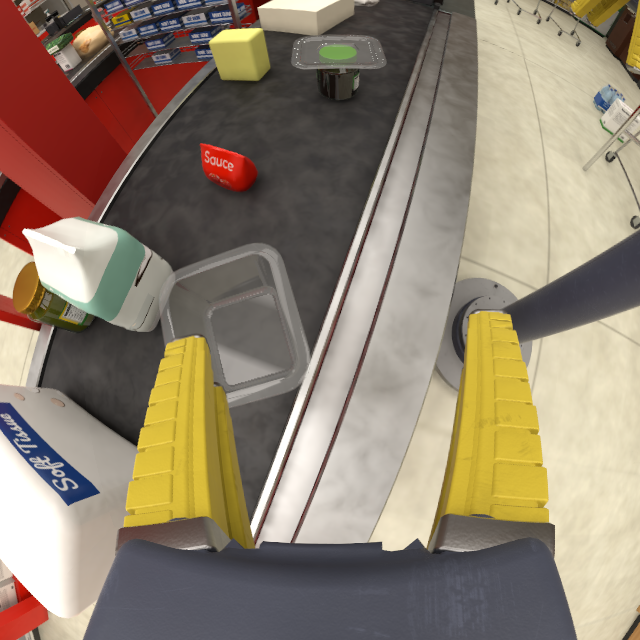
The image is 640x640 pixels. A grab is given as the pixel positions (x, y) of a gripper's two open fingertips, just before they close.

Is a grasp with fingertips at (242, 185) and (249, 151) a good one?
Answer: Yes

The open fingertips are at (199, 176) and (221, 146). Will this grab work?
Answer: Yes

